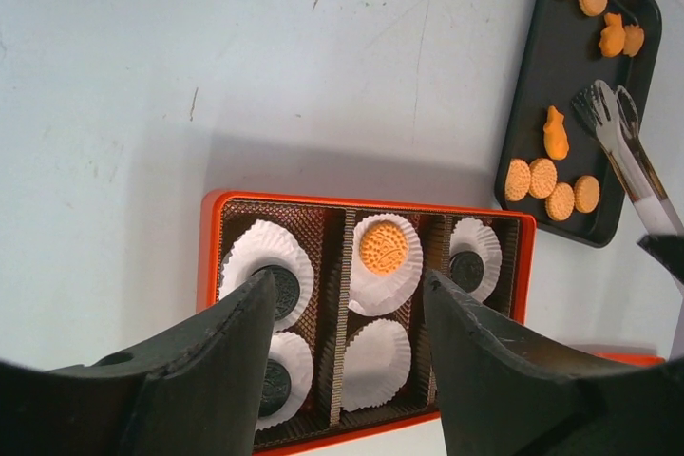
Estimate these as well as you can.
> If your gaze crosses the photo side to side and lands on the round orange cookie at (382,244) later than the dark round cookie at (275,389), which edge is it heading toward, right or left?
right
> Which would survive longer if the image were gradually cropped from the right: the round orange cookie at (382,244) or the dark round cookie at (275,389)?
the dark round cookie
